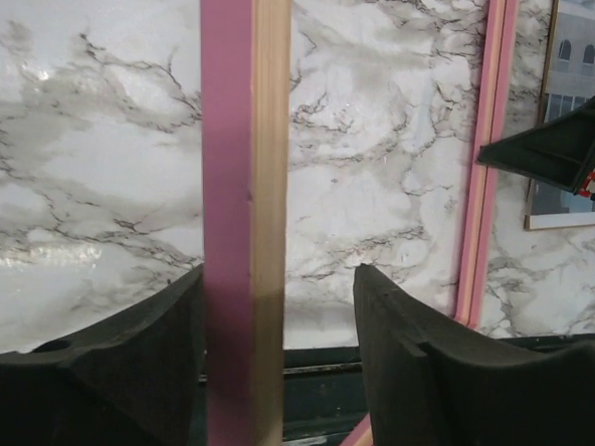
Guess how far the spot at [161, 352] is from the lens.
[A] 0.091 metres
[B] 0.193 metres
[A] 0.091 metres
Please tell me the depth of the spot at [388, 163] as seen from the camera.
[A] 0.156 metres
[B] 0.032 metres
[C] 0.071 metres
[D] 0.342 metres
[D] 0.342 metres
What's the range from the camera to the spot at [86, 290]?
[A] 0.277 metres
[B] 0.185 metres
[A] 0.277 metres
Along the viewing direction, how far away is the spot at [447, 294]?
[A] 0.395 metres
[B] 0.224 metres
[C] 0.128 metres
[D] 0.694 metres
[A] 0.395 metres
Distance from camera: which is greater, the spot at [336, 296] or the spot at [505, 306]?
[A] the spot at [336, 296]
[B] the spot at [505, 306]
[B] the spot at [505, 306]
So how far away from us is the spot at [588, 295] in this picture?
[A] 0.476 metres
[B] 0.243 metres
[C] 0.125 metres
[A] 0.476 metres
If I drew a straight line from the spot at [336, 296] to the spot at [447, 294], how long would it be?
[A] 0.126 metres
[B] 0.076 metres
[A] 0.126 metres
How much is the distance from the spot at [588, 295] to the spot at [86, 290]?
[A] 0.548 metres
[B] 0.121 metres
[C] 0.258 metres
[A] 0.548 metres
